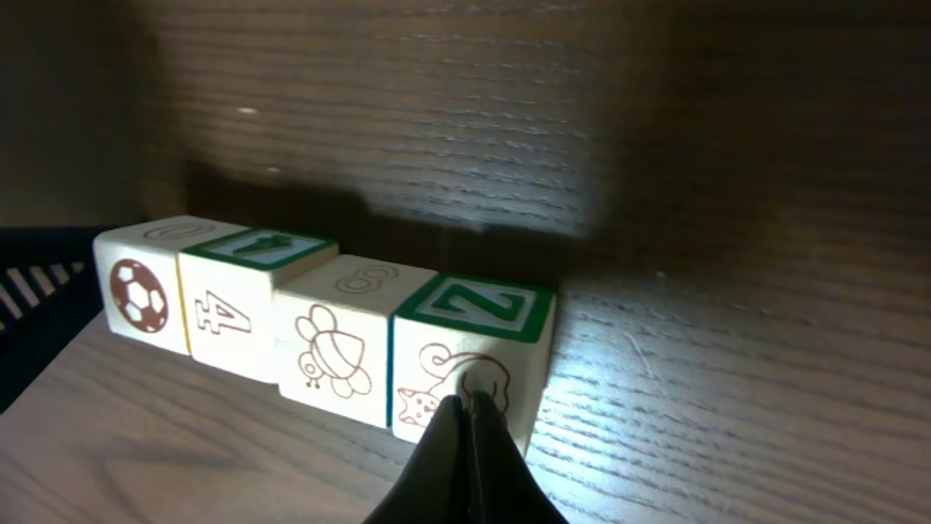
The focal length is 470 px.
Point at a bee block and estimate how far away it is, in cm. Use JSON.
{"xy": [338, 303], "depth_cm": 10.3}
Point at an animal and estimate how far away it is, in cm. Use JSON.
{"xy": [330, 358], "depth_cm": 10.6}
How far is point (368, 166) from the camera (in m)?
0.123
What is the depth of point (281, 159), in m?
0.132
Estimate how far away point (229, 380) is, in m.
0.167
